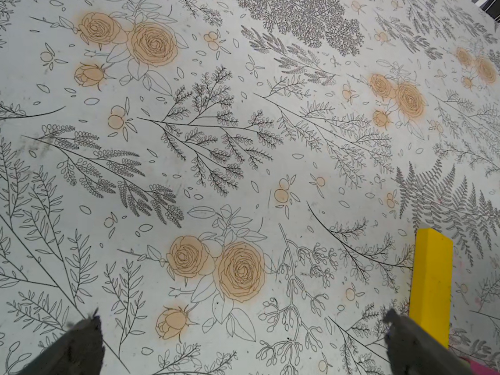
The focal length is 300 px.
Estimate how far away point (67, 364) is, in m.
0.080
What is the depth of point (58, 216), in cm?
18.6
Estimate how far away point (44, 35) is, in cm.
21.2
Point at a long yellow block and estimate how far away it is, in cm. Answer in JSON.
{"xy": [430, 300], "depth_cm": 24.9}
